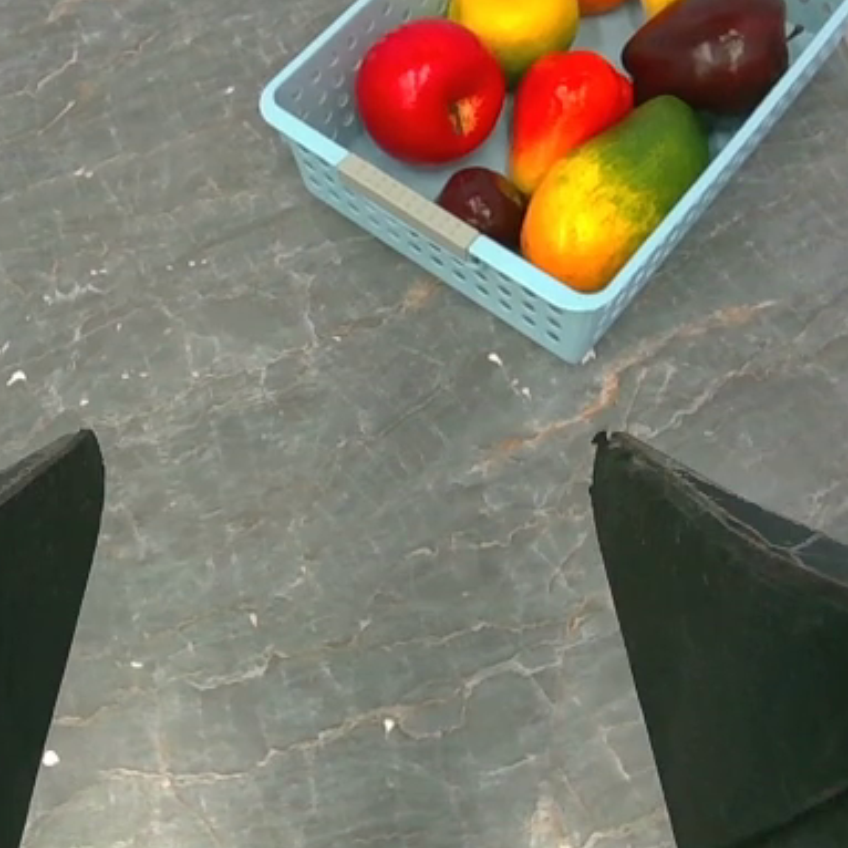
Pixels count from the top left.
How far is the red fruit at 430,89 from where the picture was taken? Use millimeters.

Roughly 450 millimeters.

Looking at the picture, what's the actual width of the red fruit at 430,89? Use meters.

0.075 meters wide.

